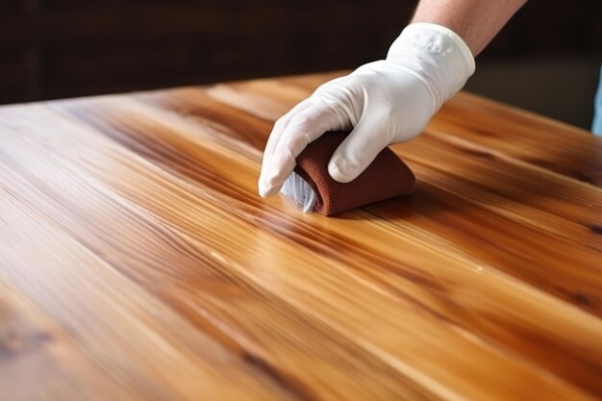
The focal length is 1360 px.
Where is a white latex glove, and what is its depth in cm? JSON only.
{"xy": [372, 104], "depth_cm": 107.8}
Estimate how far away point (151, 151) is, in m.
1.163
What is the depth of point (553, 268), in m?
0.964
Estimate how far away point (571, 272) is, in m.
0.961
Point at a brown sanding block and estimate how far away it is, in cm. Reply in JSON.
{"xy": [357, 189], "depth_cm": 104.6}
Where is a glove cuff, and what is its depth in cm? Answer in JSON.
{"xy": [434, 59], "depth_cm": 113.0}
